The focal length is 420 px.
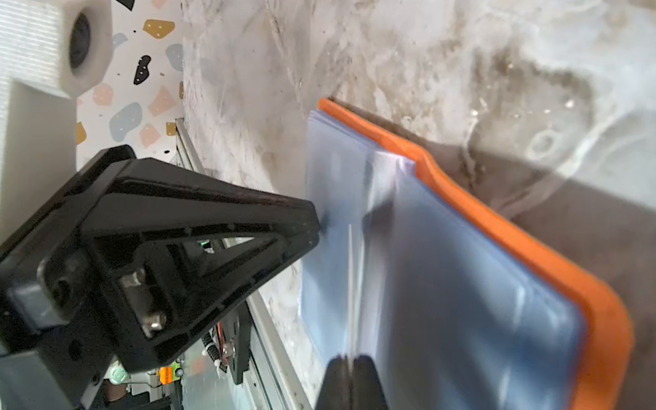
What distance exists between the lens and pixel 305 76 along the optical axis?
0.200 meters

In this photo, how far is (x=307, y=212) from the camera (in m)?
0.170

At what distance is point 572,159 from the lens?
8.4 centimetres

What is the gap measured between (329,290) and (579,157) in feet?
0.367

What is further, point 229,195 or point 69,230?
point 229,195

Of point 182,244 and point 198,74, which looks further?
point 198,74

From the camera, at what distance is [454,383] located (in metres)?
0.103

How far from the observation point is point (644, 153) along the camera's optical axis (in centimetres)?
7.1

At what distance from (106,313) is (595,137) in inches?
6.41

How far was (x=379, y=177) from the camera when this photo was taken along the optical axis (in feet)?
0.435

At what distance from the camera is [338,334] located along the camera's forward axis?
16.9 centimetres

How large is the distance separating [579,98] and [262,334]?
27.4cm

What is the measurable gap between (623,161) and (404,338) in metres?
0.074

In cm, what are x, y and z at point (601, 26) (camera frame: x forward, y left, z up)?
(7.3, -5.3, 3.2)

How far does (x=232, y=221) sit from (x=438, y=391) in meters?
0.090

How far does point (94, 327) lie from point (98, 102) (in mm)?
537

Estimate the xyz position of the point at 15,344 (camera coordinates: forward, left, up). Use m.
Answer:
(0.136, 0.093, -0.038)

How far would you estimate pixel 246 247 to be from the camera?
18.5cm

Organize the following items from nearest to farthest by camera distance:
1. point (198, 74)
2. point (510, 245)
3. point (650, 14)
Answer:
point (650, 14) < point (510, 245) < point (198, 74)

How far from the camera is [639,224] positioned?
0.244 feet

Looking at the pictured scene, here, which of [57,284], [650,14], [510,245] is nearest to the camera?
[650,14]

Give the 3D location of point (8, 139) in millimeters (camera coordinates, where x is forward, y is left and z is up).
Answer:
(134, 99, 20)
